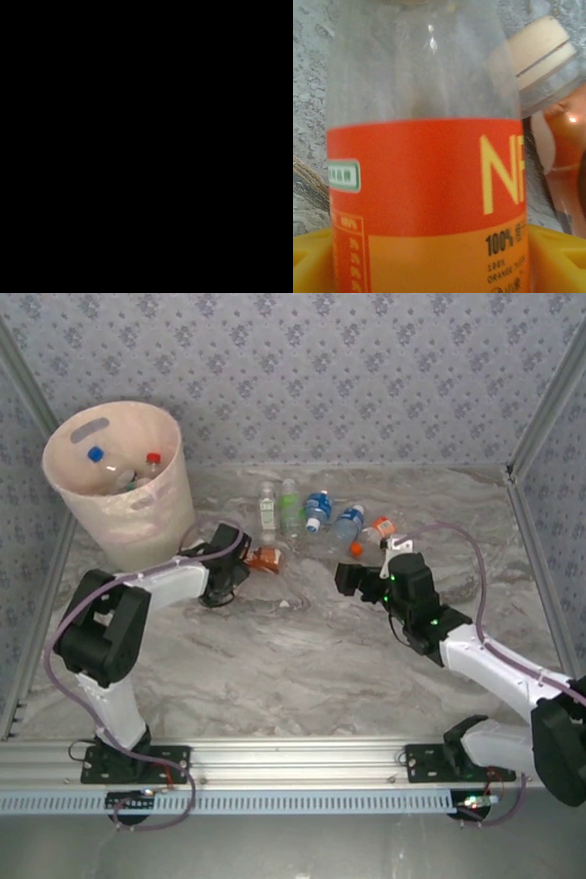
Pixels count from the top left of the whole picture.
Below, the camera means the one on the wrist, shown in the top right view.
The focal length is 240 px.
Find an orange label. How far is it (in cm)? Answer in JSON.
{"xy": [423, 177], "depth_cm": 5.2}
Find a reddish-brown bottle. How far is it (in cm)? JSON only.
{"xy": [576, 153], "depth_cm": 9.3}
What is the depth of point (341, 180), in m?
0.060
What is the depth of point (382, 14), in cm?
9.4
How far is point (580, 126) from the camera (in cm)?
8.8
